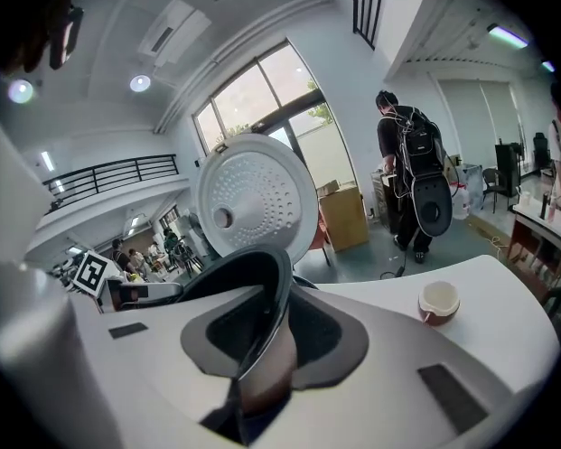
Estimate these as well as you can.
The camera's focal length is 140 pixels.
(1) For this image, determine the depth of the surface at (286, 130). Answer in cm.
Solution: It's roughly 262.8 centimetres from the lens.
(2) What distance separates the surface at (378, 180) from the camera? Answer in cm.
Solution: 153.8 centimetres, roughly.
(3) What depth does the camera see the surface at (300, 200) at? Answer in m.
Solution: It's about 0.217 metres away.
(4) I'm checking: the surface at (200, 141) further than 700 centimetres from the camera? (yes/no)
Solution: no
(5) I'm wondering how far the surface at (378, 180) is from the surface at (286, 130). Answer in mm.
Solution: roughly 2158 millimetres
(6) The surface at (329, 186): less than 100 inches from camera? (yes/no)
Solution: yes
